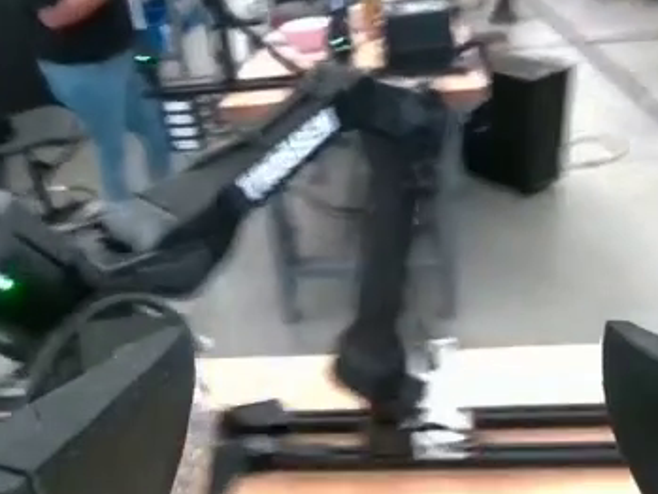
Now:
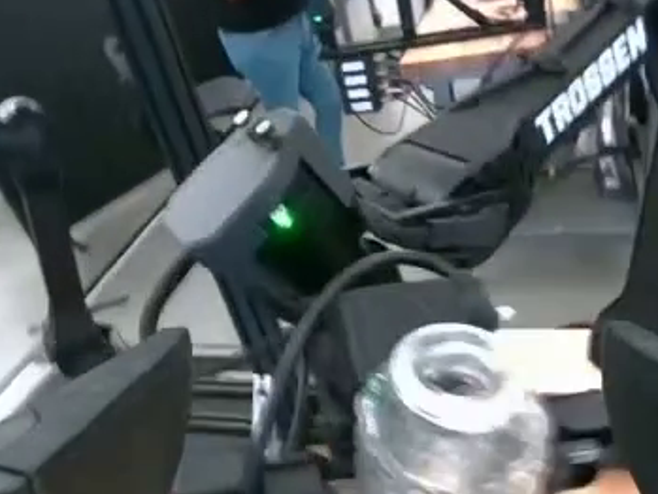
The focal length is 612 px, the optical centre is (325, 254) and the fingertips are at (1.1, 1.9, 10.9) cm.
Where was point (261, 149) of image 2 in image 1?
out of view
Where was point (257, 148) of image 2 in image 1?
out of view
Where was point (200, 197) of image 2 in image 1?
out of view
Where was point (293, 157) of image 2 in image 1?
[6, 233]
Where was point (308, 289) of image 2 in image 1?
[37, 331]
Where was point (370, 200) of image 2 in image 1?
[90, 256]
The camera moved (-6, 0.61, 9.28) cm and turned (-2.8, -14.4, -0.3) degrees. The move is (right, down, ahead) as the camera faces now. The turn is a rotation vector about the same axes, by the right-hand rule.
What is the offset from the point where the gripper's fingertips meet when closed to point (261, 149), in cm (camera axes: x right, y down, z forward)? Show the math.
Match in image 1: out of view, so can't triangulate
Estimated depth ≈ 26.7 cm
Right of the camera = (x − centre x) × depth ÷ focal length = (261 − 325) × 26.7 ÷ 612 = -2.8 cm
Down from the camera = (y − centre y) × depth ÷ focal length = (149 − 254) × 26.7 ÷ 612 = -4.6 cm
From the fingertips = (right, down, depth) − fingertips = (-2.8, -4.6, 26.7) − (1.1, 1.9, 10.9) = (-3.9, -6.5, 15.8) cm
Is that point where the fingertips would close? no
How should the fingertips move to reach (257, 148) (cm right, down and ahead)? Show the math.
Match in image 1: out of view, so can't triangulate
Estimated depth ≈ 27.1 cm
Right of the camera = (x − centre x) × depth ÷ focal length = (257 − 325) × 27.1 ÷ 612 = -3.0 cm
Down from the camera = (y − centre y) × depth ÷ focal length = (148 − 254) × 27.1 ÷ 612 = -4.7 cm
From the fingertips = (right, down, depth) − fingertips = (-3.0, -4.7, 27.1) − (1.1, 1.9, 10.9) = (-4.1, -6.6, 16.2) cm
Is that point where the fingertips would close? no
